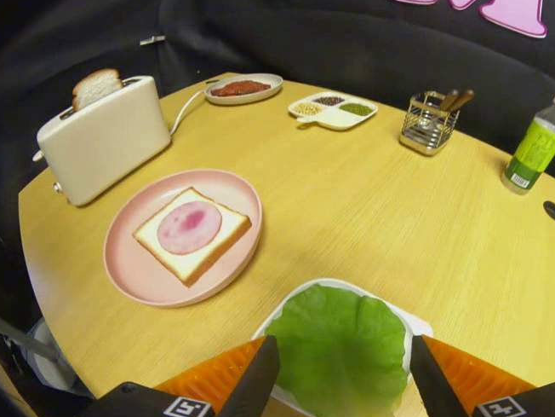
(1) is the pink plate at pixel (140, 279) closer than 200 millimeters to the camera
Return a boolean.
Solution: false
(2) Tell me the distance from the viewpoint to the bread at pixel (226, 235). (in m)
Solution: 0.300 meters
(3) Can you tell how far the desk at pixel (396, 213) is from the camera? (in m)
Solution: 0.331 meters
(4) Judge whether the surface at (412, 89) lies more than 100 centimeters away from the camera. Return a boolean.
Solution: false
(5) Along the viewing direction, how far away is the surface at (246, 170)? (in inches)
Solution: 16.8 inches
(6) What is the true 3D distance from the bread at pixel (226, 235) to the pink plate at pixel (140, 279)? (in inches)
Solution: 4.6 inches
